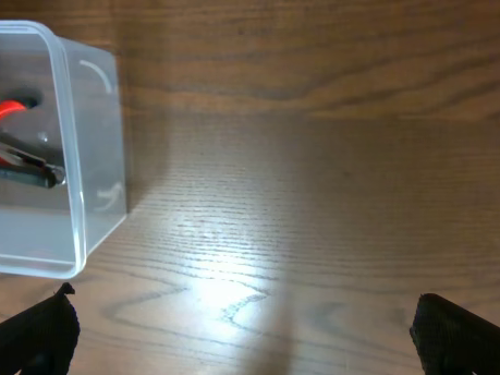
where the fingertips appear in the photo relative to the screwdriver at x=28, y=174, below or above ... Below
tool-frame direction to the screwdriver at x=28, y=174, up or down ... Down
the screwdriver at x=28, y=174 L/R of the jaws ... Left
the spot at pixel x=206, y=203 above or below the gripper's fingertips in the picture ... Above
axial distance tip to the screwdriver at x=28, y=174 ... 0.249m
